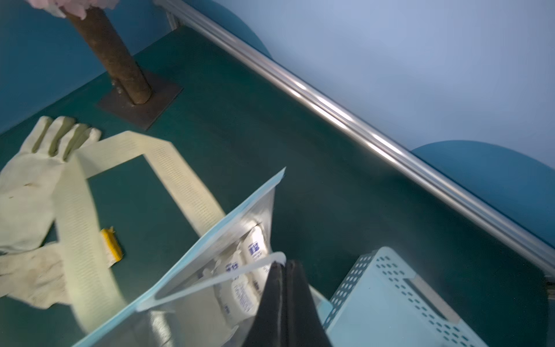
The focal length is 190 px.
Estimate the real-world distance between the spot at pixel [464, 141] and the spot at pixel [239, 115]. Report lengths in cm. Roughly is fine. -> 49 centimeters or so.
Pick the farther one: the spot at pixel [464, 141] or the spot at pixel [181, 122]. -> The spot at pixel [181, 122].
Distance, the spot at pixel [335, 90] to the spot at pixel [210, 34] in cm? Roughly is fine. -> That's roughly 37 centimeters.
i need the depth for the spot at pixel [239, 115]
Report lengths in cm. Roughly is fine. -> It's roughly 52 centimeters from the lens.
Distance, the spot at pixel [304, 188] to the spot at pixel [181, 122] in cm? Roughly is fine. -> Roughly 34 centimeters.
